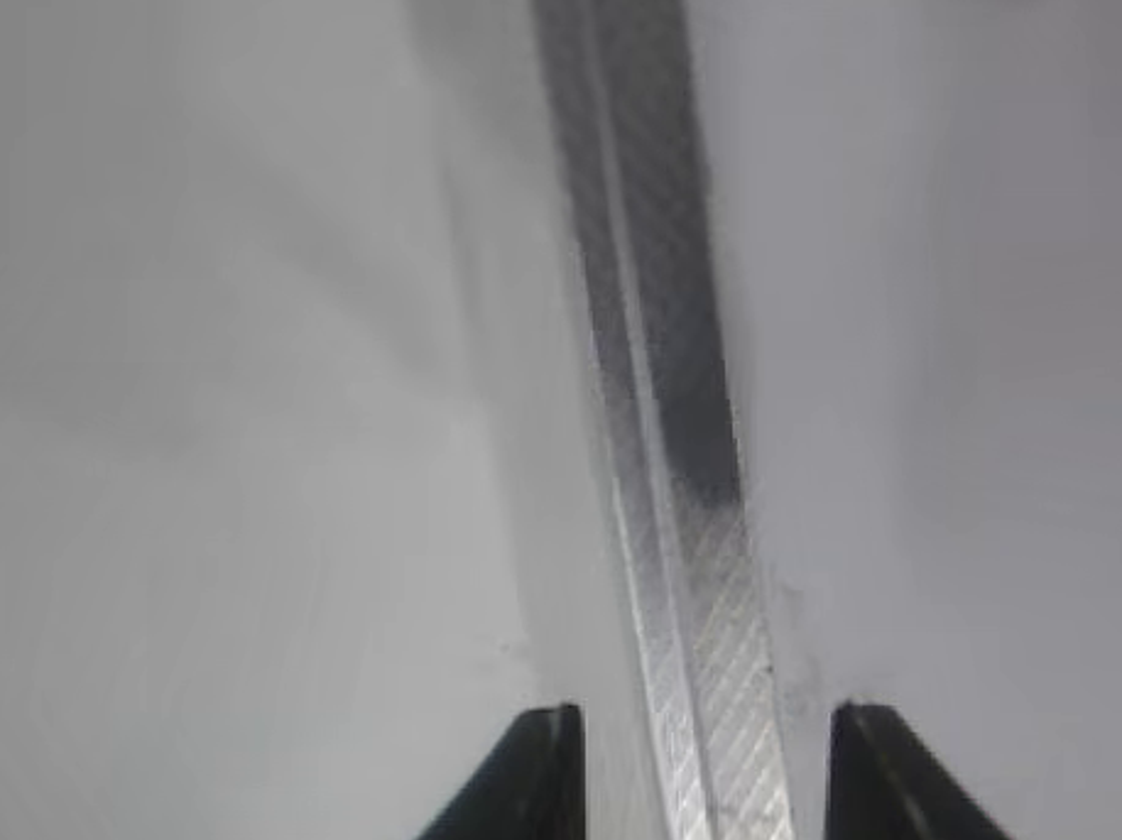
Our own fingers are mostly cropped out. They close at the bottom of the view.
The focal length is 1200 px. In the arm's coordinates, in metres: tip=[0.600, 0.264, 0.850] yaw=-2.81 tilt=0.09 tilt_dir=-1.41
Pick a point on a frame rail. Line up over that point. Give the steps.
Frame rail: pixel (687, 664)
Where the gripper would land: (702, 638)
Error right in the picture: about -0.003 m
Error up in the picture: about -0.004 m
Picture right, in the arm's axes = (cos(yaw), sin(yaw)) = (cos(-2.81), sin(-2.81)) = (-0.946, -0.326)
Picture up, in the arm's axes = (-sin(yaw), cos(yaw)) = (0.326, -0.946)
Move = error right * picture right + error up * picture up = -0.003 * (-0.946, -0.326) + (-0.004) * (0.326, -0.946) = (0.002, 0.005) m
Goal = tip + move = (0.600, 0.264) + (0.002, 0.005) = (0.602, 0.269) m
Distance to move = sqrt(0.002^2 + 0.005^2) = 0.005 m
Lined up to begin with (within 0.02 m)? 0.005 < 0.02, so yes
